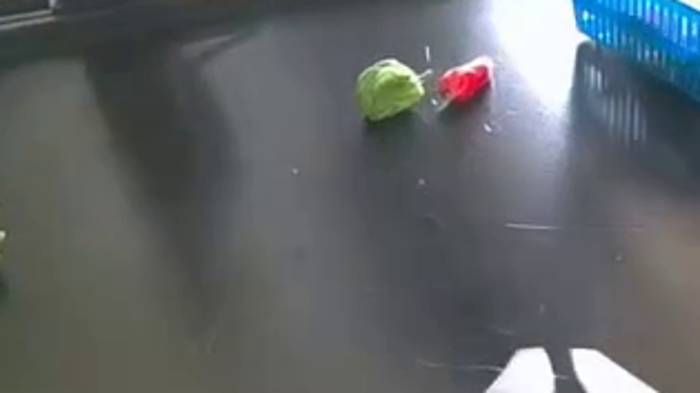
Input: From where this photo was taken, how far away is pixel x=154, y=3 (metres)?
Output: Approximately 0.522m.
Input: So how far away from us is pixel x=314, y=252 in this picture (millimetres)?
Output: Approximately 320mm.
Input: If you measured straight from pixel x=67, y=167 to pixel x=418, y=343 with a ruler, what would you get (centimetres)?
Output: Approximately 22.0cm.
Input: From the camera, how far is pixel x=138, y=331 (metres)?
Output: Approximately 0.295m.
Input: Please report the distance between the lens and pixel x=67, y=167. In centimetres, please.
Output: Approximately 40.0cm.
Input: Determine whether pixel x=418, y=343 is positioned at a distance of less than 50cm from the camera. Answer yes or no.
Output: Yes.
